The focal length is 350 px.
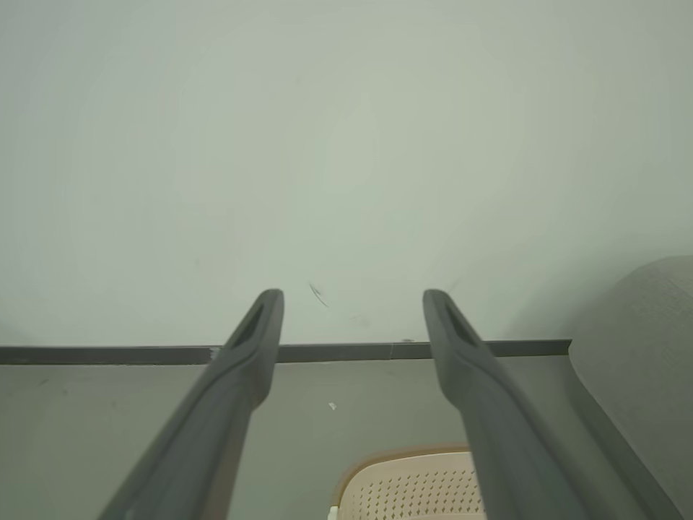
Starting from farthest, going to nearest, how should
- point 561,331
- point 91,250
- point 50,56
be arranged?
1. point 561,331
2. point 91,250
3. point 50,56

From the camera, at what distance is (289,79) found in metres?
0.43

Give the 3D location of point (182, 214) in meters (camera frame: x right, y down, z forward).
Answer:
(-0.239, -0.067, 0.523)

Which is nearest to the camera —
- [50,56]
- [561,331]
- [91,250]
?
[50,56]

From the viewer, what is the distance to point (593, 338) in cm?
56.3

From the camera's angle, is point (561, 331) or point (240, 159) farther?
point (561, 331)

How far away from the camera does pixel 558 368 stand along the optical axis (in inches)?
29.14

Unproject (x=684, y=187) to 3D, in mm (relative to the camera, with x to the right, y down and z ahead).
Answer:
(560, -122, 547)

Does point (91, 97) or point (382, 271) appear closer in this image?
point (91, 97)

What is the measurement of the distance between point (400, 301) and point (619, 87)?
0.46 m

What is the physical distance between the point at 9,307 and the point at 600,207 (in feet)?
3.32

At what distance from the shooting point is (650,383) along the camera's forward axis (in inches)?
17.78

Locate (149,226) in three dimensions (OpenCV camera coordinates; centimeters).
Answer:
(-29.1, -5.0, 53.1)

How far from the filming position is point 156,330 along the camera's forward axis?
0.65 meters

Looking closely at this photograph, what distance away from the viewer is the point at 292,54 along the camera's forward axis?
0.41m

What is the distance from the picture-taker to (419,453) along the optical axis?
1.329 ft

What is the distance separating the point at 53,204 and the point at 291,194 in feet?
1.10

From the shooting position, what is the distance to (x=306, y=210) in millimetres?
536

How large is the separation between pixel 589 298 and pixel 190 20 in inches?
31.93

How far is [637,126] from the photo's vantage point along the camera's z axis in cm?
49.2

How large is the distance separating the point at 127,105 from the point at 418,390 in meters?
0.63

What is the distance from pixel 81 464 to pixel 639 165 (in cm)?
91.6

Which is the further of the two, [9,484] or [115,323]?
[115,323]
